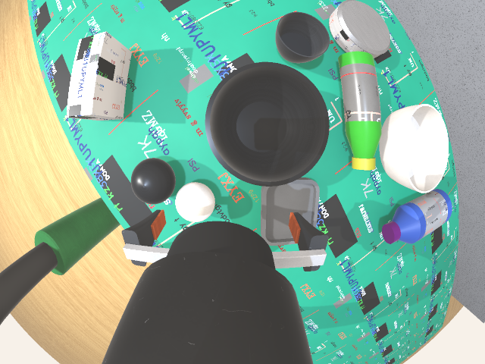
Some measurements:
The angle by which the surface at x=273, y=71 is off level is 82°.
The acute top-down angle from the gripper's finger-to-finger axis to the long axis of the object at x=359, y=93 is 85°.
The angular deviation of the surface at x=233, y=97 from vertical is 31°.
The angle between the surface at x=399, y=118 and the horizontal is 87°.
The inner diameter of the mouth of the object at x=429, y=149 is 114 millimeters.
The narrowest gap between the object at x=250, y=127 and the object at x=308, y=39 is 22 millimeters.
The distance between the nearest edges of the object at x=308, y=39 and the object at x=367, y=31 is 35 millimeters.
